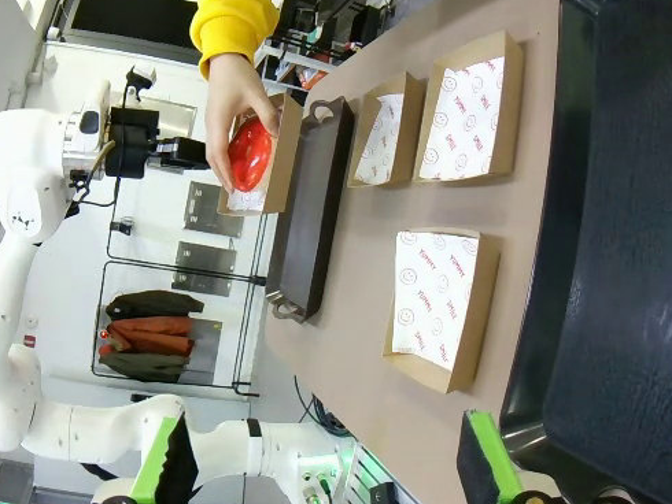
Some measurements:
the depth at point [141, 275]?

Around 158.0 in

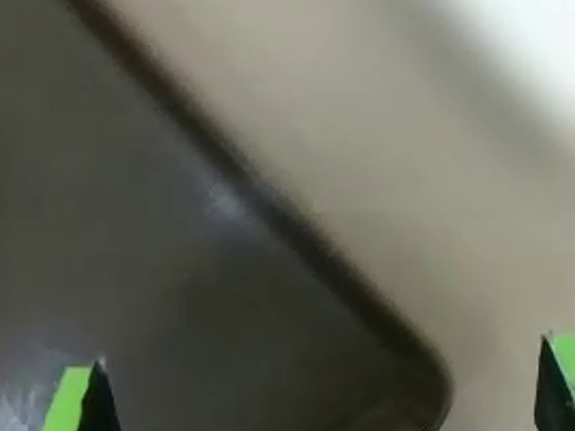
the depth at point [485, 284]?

Around 12.7 in

